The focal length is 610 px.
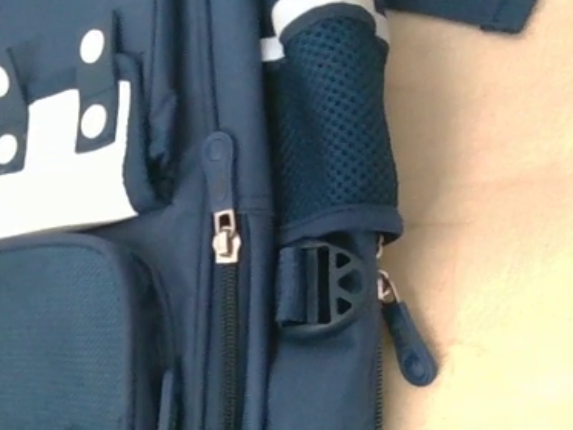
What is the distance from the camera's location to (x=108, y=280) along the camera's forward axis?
21.2cm

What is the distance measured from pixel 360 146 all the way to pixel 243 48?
62 mm

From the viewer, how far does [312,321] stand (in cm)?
20.0

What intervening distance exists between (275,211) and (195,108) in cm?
4.9

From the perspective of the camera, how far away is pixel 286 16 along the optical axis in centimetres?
21.4

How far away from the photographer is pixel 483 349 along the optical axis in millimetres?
214

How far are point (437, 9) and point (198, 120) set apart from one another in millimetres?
104

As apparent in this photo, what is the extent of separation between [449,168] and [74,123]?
0.495ft

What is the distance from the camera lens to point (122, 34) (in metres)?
0.243

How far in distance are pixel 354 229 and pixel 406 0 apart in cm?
11.0

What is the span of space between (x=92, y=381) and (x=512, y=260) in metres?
0.152

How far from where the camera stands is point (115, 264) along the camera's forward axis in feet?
0.696

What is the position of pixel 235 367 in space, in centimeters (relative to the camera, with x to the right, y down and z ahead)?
(-1.8, 5.3, 20.8)

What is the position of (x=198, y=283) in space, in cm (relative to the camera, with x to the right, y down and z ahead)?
(-3.1, 2.4, 21.4)

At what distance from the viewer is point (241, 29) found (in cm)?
22.9

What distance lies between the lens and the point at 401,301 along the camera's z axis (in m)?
0.228

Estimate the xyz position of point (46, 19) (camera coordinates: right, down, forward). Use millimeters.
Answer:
(-113, -93, 279)

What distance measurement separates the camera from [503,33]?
0.234 meters
